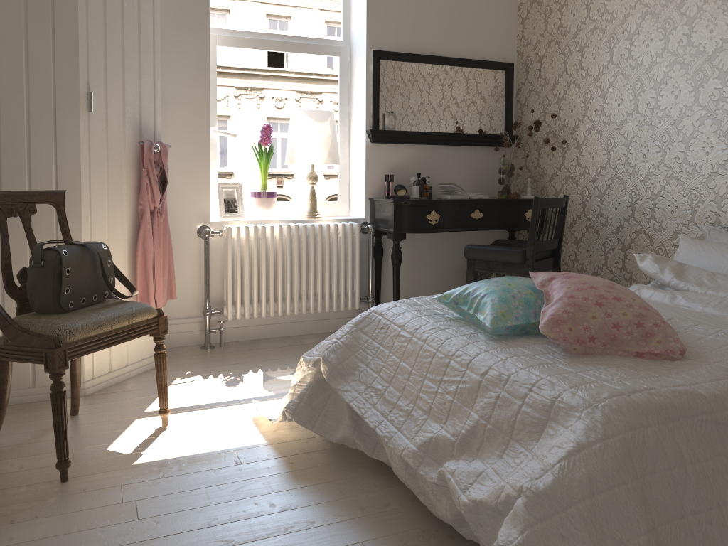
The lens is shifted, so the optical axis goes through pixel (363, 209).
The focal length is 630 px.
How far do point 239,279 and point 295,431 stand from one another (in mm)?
1271

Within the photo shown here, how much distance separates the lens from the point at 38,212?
261 centimetres

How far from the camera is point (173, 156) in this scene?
136 inches

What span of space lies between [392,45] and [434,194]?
977 millimetres

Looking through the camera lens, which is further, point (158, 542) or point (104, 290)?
point (104, 290)

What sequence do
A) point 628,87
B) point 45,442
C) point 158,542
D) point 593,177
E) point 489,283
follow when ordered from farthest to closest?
point 593,177 > point 628,87 > point 45,442 > point 489,283 > point 158,542

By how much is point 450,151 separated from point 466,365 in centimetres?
265

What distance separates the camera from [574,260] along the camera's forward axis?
150 inches

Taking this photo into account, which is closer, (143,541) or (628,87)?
(143,541)

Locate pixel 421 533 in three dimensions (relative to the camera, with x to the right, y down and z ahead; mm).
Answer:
(153, 863, 1672)

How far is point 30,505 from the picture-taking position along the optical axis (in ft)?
5.92

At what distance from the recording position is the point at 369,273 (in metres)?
3.83

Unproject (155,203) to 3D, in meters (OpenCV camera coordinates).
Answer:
(-1.00, -0.03, 3.02)

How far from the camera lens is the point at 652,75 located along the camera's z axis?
10.7 ft

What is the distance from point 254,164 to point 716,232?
2.53 metres

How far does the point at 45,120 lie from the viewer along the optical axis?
2609 mm

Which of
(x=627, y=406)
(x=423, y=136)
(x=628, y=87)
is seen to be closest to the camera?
(x=627, y=406)

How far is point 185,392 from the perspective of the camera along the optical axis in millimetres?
2760

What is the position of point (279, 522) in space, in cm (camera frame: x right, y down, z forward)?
(-23, 86, 172)

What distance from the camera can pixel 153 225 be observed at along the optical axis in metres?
3.02

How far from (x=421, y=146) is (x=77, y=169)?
2118mm

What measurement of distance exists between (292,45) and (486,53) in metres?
1.30

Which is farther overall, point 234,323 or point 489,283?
point 234,323
